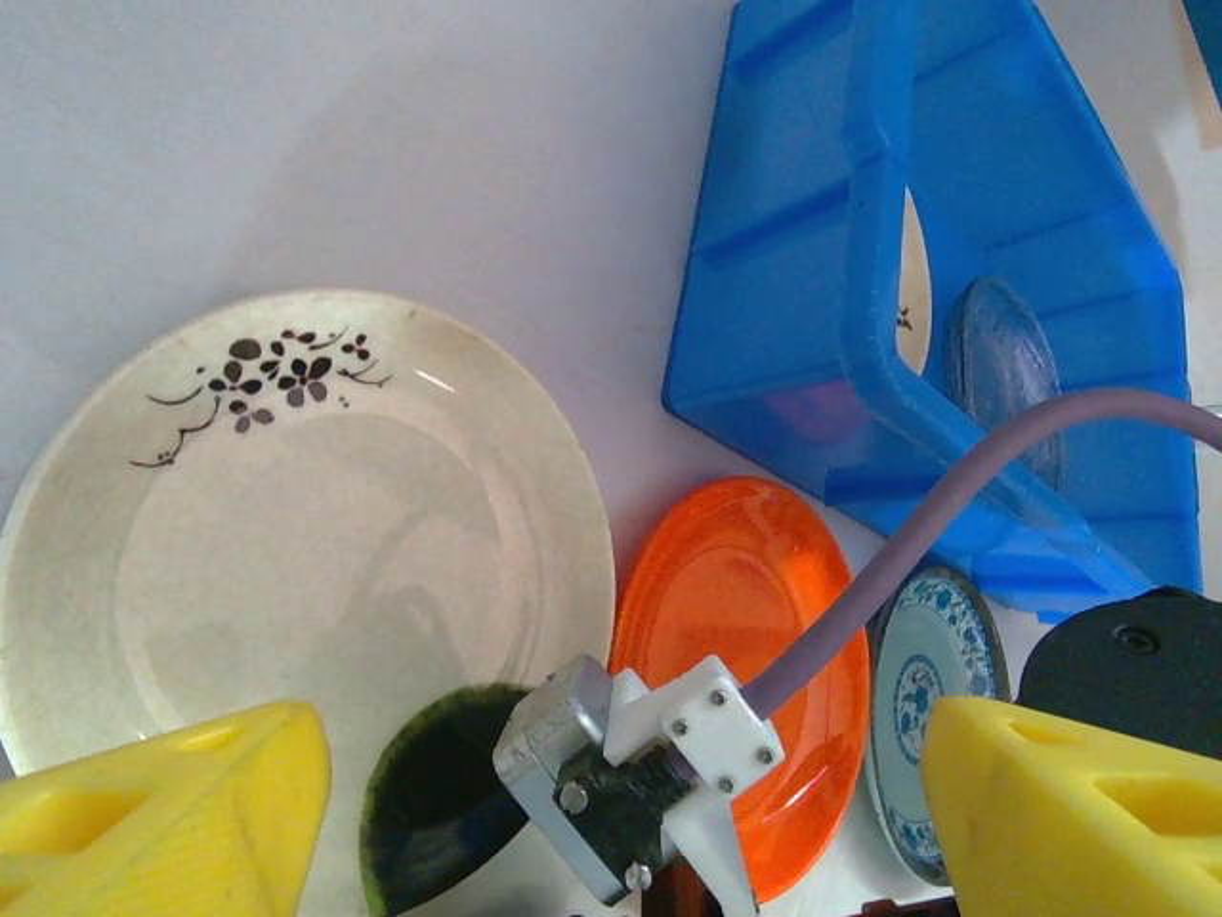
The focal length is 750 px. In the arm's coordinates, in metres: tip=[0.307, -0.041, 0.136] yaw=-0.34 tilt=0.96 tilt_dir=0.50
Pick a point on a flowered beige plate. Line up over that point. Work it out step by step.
Flowered beige plate: at (289, 537)
Where the gripper would land: (285, 682)
Error right in the picture: about -0.001 m
Error up in the picture: about 0.034 m
Picture right, in the arm's axes = (cos(yaw), sin(yaw)) = (cos(-0.34), sin(-0.34)) = (0.943, -0.333)
Picture up, in the arm's axes = (-sin(yaw), cos(yaw)) = (0.333, 0.943)
Move = error right * picture right + error up * picture up = -0.001 * (0.943, -0.333) + 0.034 * (0.333, 0.943) = (0.010, 0.032) m
Goal = tip + move = (0.307, -0.041) + (0.010, 0.032) = (0.317, -0.009) m
Distance to move = sqrt(0.010^2 + 0.032^2) = 0.034 m
Already lined up (within 0.02 m)? 0.034 >= 0.02, so no
